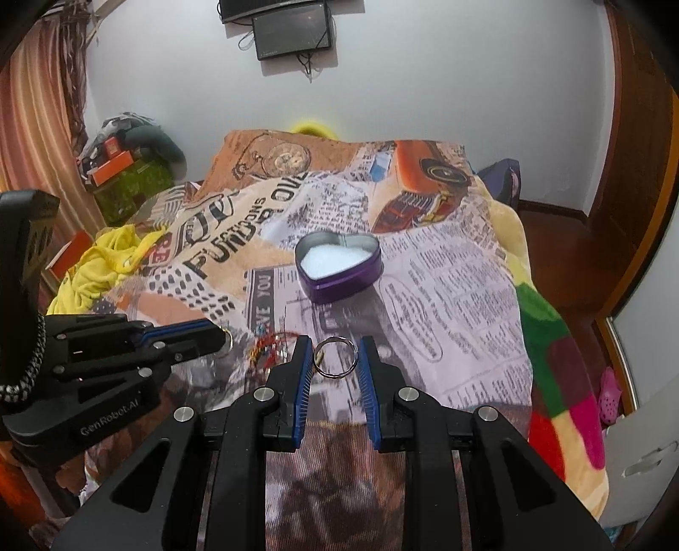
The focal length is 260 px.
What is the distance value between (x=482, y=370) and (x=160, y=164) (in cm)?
194.0

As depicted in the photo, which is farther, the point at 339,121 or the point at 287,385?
the point at 339,121

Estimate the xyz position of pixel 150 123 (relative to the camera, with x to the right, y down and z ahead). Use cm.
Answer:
(-118.3, -102.8, 117.3)

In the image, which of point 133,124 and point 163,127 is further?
point 163,127

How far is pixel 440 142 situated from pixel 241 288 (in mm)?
731

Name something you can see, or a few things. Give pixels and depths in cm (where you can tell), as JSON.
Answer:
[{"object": "heart-shaped tin", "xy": [340, 265]}, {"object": "bed", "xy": [466, 296], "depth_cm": 25.1}, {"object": "silver ring", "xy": [335, 354]}]

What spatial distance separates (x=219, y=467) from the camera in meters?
0.05

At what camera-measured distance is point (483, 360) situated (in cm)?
18.4

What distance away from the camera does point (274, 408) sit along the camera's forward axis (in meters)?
0.07

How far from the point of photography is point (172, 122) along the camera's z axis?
126.0 cm

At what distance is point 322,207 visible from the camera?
40.1cm

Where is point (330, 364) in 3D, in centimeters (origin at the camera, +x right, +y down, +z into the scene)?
(-0.1, 6.9, 21.0)

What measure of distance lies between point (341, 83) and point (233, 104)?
0.64 meters

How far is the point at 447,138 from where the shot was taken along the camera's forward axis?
4.023 feet

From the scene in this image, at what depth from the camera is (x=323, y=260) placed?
30.6 cm

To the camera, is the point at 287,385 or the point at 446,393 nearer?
the point at 287,385

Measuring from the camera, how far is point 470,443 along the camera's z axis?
2.29 inches

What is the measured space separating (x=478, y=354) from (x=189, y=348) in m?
0.21
